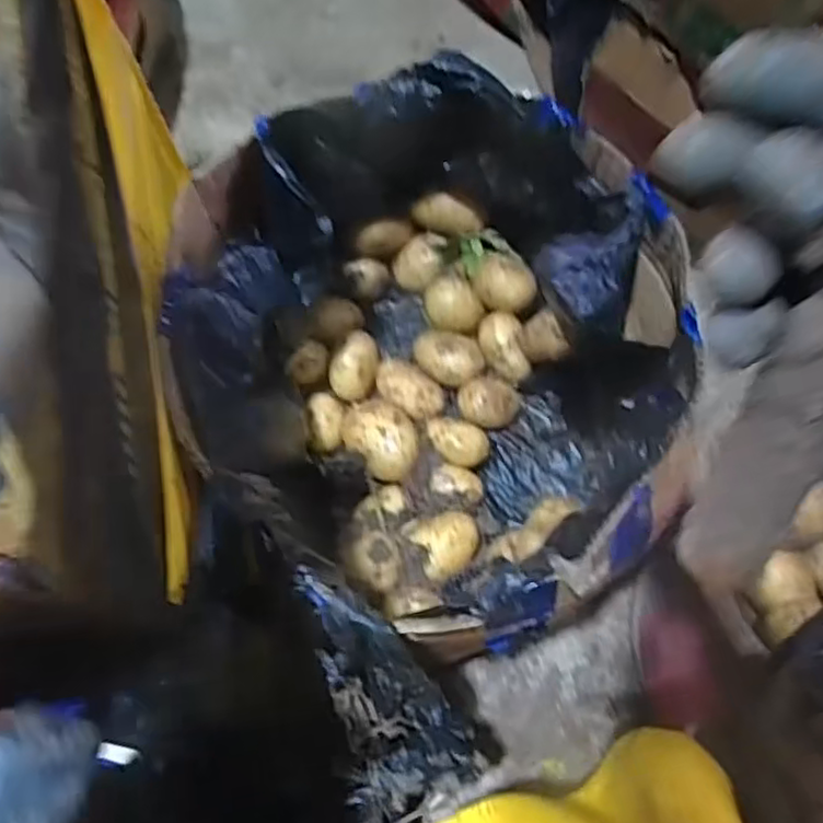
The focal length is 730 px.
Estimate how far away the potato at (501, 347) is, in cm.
78.2
